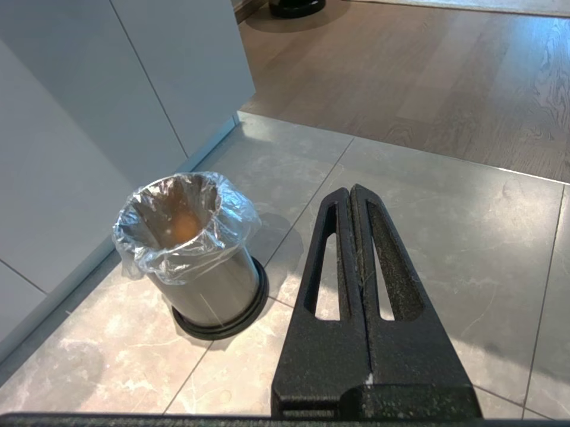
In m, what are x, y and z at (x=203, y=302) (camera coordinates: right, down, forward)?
(-0.159, 0.175, 0.752)

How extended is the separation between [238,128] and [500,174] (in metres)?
0.83

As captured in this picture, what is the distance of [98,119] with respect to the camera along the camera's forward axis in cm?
84.9

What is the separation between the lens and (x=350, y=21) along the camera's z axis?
1671mm

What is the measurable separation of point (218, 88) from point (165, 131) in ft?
0.69

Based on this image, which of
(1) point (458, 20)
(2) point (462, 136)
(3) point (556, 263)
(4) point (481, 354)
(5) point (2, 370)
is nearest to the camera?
(4) point (481, 354)

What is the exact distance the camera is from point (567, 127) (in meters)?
1.03

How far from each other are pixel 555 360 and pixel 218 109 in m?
1.02

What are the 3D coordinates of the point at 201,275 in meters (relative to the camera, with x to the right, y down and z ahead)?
(-0.141, 0.107, 0.656)

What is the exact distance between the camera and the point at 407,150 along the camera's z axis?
1.10m

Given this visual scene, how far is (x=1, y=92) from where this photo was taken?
69.9 centimetres

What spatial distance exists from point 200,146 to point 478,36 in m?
1.17

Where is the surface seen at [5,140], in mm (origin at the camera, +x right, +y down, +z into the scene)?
(-503, -131, 725)

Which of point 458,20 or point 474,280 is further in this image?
point 458,20

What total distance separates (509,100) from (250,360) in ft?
3.62

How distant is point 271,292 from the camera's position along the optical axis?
87.9 centimetres

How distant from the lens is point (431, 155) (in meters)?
1.06

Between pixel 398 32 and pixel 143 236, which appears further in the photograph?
pixel 398 32

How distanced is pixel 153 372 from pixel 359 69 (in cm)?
120.9

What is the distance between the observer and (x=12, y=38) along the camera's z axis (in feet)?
2.26

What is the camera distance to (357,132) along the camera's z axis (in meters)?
1.19

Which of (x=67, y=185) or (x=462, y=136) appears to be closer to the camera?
(x=67, y=185)

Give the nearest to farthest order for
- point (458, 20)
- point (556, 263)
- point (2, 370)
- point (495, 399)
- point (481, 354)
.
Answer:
point (495, 399), point (481, 354), point (556, 263), point (2, 370), point (458, 20)
